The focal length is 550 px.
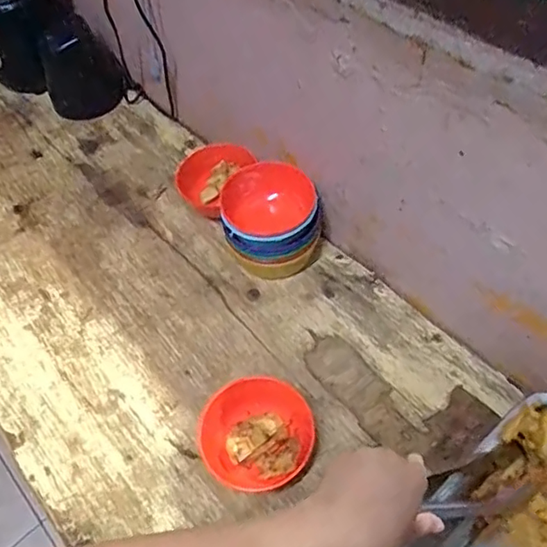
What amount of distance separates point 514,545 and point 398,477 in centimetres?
22.0

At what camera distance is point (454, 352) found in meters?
0.62

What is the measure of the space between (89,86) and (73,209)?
0.25 metres

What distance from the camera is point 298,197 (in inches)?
27.14

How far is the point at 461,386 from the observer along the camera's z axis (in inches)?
23.55

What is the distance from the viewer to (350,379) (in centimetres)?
61.5

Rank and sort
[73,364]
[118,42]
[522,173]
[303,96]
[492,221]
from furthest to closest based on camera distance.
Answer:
[118,42] → [73,364] → [303,96] → [492,221] → [522,173]

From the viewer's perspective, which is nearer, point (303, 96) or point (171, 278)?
point (303, 96)

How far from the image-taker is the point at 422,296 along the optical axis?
63.3 cm

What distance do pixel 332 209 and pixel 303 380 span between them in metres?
0.21

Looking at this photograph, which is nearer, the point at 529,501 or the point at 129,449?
the point at 529,501

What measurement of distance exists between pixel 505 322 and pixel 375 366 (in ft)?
0.49

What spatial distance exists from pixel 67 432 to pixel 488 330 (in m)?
0.46

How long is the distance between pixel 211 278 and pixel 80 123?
0.40m

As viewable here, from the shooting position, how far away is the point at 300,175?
0.68m

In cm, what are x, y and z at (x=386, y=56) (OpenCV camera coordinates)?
(9.3, -17.8, 45.4)

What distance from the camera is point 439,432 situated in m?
0.57

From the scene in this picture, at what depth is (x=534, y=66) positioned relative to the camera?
0.36 meters

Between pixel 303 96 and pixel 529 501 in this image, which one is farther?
pixel 303 96

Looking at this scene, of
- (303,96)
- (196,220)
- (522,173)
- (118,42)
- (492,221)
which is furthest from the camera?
(118,42)

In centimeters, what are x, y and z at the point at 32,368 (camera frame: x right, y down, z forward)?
(-28.1, 11.2, 64.6)

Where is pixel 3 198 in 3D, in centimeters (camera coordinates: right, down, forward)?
(-39.1, -10.8, 80.1)

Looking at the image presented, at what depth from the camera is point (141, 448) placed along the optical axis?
58.6 cm
